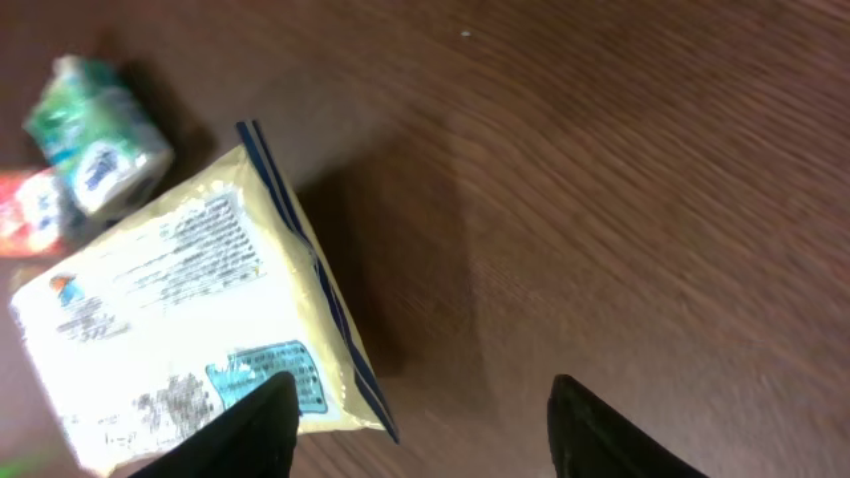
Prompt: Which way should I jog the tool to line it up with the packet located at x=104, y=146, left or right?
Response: Left

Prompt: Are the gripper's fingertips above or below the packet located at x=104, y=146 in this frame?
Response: Below

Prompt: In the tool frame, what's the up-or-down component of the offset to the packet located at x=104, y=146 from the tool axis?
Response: 0.9 inches up

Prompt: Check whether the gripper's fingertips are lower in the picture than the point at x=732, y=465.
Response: No

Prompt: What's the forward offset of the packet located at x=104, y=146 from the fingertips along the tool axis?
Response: Approx. 5.7 inches

